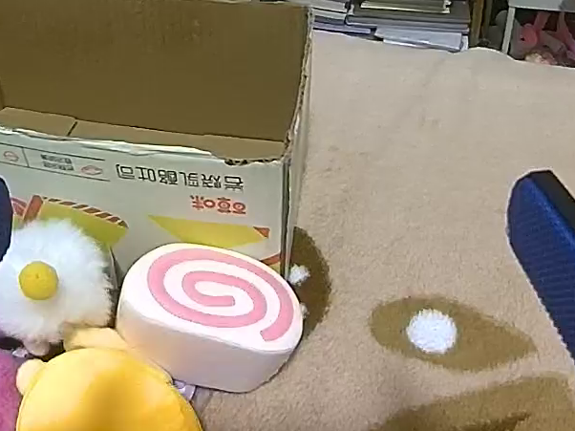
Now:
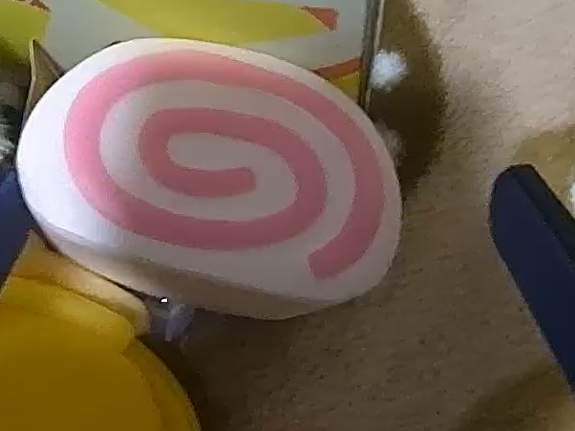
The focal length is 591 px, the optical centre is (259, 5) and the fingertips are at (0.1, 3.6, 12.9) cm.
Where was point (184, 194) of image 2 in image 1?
[204, 304]
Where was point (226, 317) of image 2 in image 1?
[212, 395]
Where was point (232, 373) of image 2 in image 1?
[216, 421]
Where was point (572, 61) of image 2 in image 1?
[408, 265]
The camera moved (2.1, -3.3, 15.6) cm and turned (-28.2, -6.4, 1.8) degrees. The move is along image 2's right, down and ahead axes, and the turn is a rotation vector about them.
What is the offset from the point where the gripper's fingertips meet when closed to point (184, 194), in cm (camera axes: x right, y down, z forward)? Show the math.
Match in image 1: (204, 304)
Lens distortion: too large to triangulate
Depth ≈ 10.9 cm
Right of the camera ≈ -1.5 cm
Down from the camera ≈ 3.6 cm
From the fingertips = (right, down, depth) − fingertips = (-1.5, 3.6, 10.9) − (0.1, 3.6, 12.9) = (-1.6, 0.0, -2.0) cm
Is that point where the fingertips would close? yes
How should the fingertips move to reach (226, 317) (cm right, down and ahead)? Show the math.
Match in image 1: (212, 395)
Lens distortion: too large to triangulate
Depth ≈ 14.6 cm
Right of the camera ≈ -0.9 cm
Down from the camera ≈ 8.6 cm
From the fingertips = (right, down, depth) − fingertips = (-0.9, 8.6, 14.6) − (0.1, 3.6, 12.9) = (-1.0, 5.0, 1.7) cm
Is that point where the fingertips would close? no
